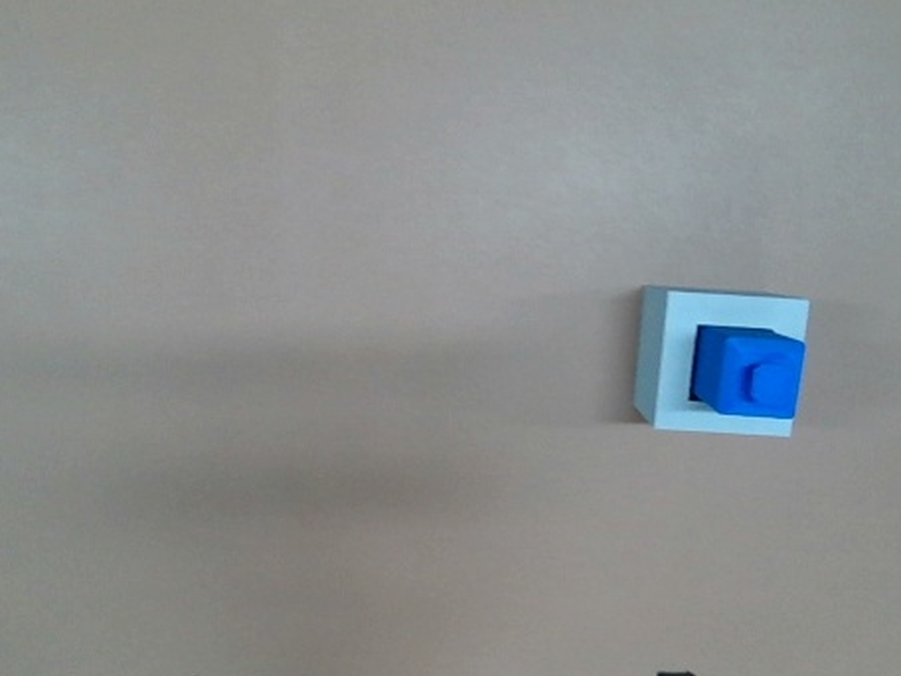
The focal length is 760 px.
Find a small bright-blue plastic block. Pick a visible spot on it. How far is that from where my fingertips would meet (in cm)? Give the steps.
Where the fingertips would meet: at (437, 670), depth ≈ 15.5 cm
Small bright-blue plastic block: at (745, 376), depth ≈ 45.2 cm
Forward = object depth − fingertip depth = 45.2 − 15.5 = 29.7 cm
Right of the fingertips ≈ 16.5 cm
Down from the fingertips ≈ -7.2 cm
Straight-line distance = √(forward² + right² + down²) = √(29.7² + 16.5² + (-7.2)²) = 34.7 cm
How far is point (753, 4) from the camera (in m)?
0.523
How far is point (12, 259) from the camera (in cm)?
56.0
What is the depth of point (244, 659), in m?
0.622
